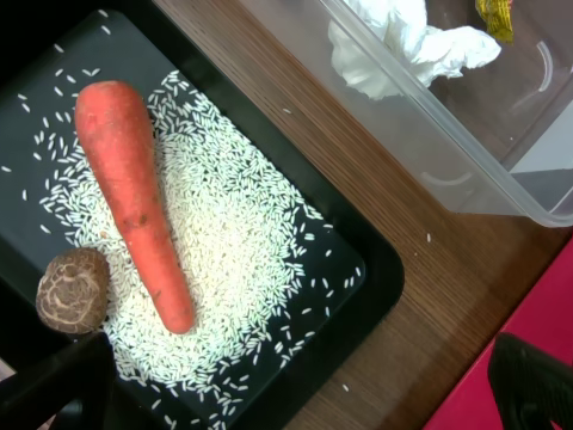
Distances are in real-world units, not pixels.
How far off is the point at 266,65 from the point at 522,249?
23.1cm

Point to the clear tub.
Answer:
[496,179]

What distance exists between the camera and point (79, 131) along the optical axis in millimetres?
218

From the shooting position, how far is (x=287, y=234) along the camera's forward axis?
0.259 meters

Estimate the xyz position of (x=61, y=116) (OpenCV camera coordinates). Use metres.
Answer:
(-0.139, -0.061, 0.245)

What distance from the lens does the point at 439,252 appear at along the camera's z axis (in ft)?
0.901

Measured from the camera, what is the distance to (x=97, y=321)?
22.6 cm

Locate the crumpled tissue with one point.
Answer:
(401, 48)

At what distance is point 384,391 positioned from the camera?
0.873 feet

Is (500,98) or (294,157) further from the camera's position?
(500,98)

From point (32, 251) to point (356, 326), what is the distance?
0.662ft

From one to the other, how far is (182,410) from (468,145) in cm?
22.8

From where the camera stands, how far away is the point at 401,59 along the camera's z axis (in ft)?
0.782

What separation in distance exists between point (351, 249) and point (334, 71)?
121mm

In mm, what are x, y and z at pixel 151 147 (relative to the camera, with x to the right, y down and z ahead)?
(-79, -39, 231)

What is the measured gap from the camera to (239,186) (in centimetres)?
25.6

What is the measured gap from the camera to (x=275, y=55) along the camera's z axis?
0.265m

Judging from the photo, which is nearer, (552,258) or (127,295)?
(127,295)

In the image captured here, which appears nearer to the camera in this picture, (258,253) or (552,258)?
(258,253)
